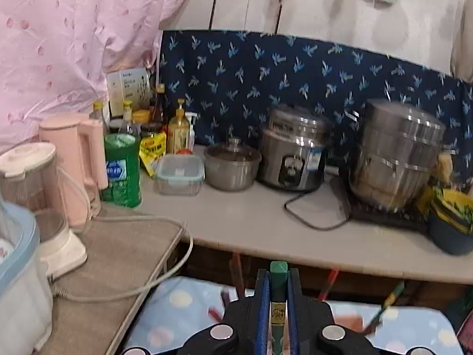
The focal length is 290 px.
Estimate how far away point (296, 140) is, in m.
0.858
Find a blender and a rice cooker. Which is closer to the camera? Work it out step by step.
Blender: at (41, 198), depth ≈ 40.7 cm
Rice cooker: at (293, 154), depth ≈ 87.1 cm
Compare the depths: 40.7 < 87.1
Answer: blender
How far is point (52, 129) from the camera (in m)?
0.440
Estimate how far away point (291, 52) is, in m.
0.972
